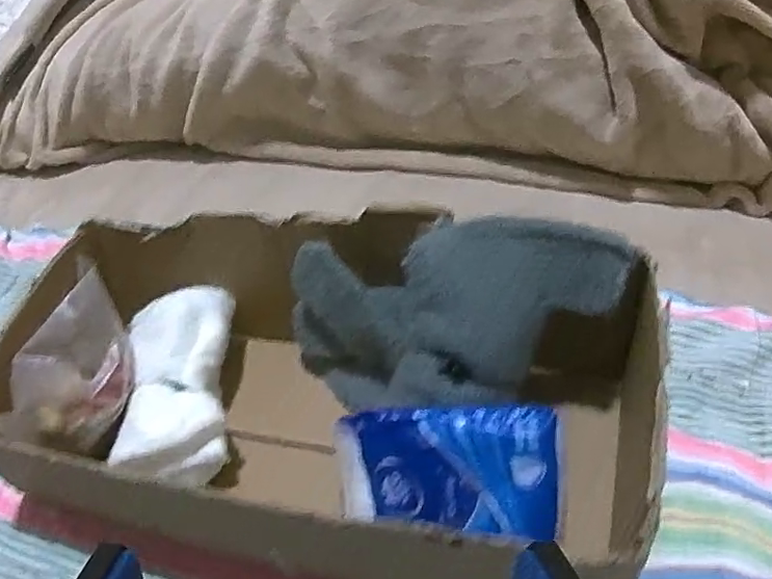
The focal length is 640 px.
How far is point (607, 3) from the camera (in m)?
0.333
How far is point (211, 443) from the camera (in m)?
0.246
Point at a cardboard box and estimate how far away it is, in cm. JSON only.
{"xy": [264, 536], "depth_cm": 19.1}
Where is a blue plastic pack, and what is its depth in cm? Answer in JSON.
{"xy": [483, 471], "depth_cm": 18.9}
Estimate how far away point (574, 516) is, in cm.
21.5
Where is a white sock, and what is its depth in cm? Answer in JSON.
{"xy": [171, 433], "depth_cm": 23.8}
